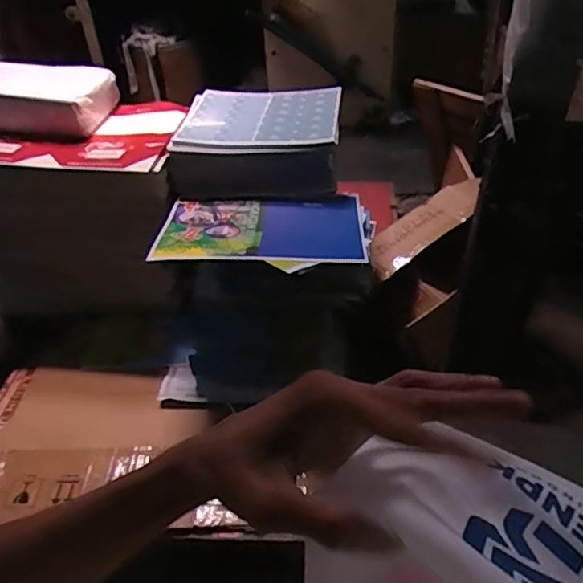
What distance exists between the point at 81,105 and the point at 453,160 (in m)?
1.15

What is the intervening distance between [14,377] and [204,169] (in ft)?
2.42

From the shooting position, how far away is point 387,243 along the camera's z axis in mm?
1491

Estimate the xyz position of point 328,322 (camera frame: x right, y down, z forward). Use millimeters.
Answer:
(87, 74, 1291)

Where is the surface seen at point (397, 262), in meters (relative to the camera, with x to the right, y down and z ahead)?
(0.286, -0.077, 1.462)

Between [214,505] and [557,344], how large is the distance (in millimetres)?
1137

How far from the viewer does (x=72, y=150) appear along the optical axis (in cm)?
133.5

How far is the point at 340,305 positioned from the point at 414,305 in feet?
0.95

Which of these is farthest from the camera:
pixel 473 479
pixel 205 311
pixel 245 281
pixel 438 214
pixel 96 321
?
pixel 96 321

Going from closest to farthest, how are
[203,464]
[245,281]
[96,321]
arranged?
[203,464]
[245,281]
[96,321]

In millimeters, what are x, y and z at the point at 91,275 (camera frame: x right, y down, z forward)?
(-606, -50, 1641)

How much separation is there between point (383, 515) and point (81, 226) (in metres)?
1.40

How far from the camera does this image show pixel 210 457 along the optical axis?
11.20 inches

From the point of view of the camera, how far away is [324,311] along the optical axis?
124.8 centimetres

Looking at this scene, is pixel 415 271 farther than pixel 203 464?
Yes

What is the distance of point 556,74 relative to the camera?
0.82 m

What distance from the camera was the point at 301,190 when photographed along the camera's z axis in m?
1.37

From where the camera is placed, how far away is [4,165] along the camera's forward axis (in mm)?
1401

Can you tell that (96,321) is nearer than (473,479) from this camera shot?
No

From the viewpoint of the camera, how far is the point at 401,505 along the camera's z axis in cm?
27.2

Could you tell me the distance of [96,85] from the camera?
4.739 feet

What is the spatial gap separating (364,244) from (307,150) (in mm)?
288

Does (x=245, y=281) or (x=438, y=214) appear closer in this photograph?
(x=245, y=281)
